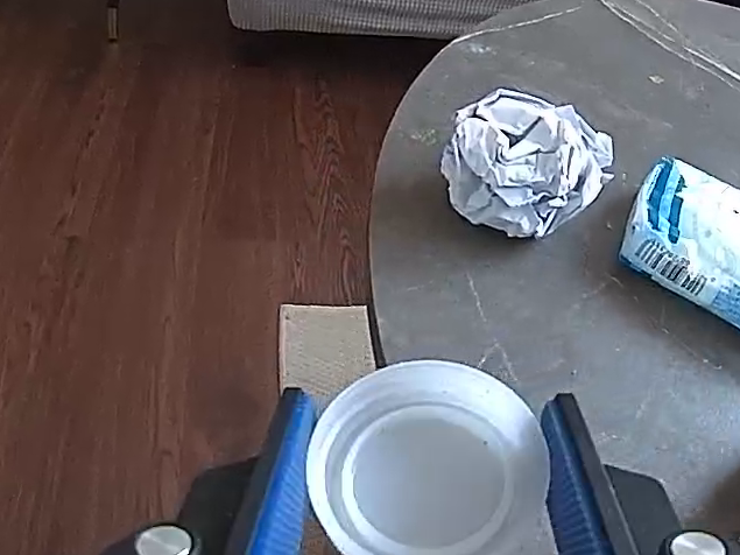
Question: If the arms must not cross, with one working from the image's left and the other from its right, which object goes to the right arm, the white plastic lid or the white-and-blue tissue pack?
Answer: The white-and-blue tissue pack

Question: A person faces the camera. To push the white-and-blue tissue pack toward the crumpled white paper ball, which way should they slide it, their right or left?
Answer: Right

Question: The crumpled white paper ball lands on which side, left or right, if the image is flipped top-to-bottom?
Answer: Right

